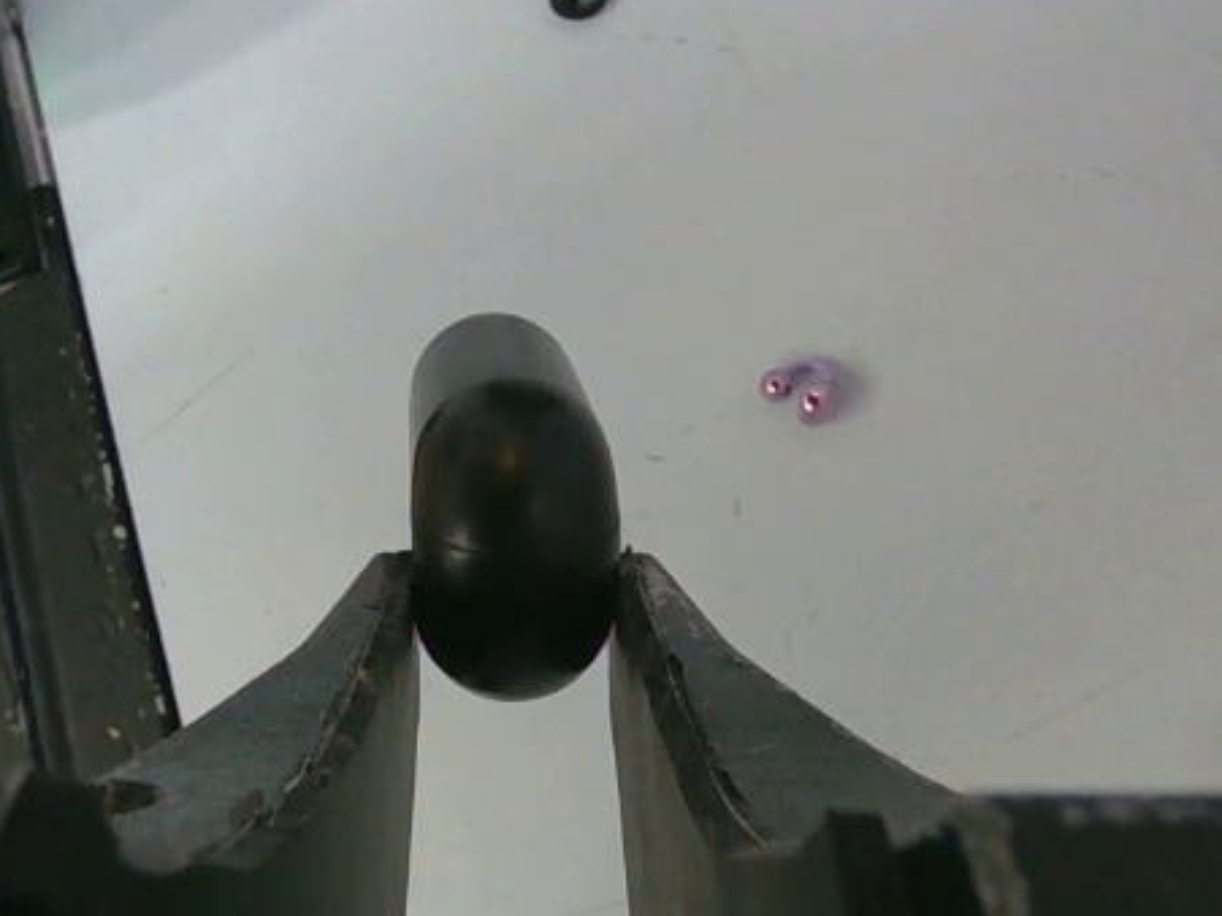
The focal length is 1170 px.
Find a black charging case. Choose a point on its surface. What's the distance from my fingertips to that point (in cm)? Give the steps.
Where the fingertips would meet: pixel (520, 580), depth ≈ 14.9 cm
Black charging case: pixel (516, 429), depth ≈ 12.8 cm
Ahead = object depth - fingertip depth = 12.8 - 14.9 = -2.1 cm
Right of the fingertips ≈ 0.0 cm
Down from the fingertips ≈ -1.9 cm
Distance = √(ahead² + right² + down²) = √((-2.1)² + 0.0² + (-1.9)²) = 2.8 cm
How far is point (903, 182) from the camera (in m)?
0.458
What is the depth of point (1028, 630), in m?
0.415
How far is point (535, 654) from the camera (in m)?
0.128
